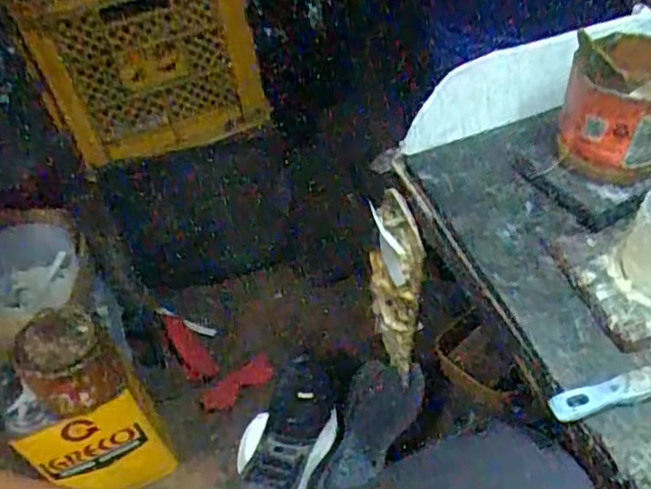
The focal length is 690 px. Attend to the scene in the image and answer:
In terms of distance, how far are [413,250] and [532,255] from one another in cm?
12.7

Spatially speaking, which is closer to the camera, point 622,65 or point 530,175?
point 622,65

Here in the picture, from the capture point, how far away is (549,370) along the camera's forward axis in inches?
15.84

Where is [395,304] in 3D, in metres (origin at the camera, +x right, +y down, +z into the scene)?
(0.065, 0.055, 0.623)

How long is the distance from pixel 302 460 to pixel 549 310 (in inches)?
26.26

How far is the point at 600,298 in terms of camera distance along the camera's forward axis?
0.426 metres

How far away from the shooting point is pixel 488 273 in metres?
0.461

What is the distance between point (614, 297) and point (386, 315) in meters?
0.251

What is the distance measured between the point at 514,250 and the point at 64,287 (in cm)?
80.3

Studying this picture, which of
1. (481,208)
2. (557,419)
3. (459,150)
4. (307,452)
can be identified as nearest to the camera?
(557,419)

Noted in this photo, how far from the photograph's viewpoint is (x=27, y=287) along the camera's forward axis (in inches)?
42.06

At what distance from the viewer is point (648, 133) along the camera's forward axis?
0.451m

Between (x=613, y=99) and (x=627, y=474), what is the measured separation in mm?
237

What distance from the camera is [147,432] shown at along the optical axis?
3.252ft

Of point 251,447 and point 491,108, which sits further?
point 251,447

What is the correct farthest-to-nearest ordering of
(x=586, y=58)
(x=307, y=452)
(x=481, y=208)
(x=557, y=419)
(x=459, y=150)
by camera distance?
(x=307, y=452) > (x=459, y=150) > (x=481, y=208) > (x=586, y=58) > (x=557, y=419)

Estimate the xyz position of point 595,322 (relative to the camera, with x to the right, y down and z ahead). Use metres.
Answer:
(0.168, 0.048, 0.415)

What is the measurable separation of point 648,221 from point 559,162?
0.300 ft

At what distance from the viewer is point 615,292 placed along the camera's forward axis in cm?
42.4

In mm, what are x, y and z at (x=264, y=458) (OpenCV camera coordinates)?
(-90, 320, 1016)

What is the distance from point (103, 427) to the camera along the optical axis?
0.933 meters

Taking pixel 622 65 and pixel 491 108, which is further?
pixel 491 108

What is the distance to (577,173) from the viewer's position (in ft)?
1.601
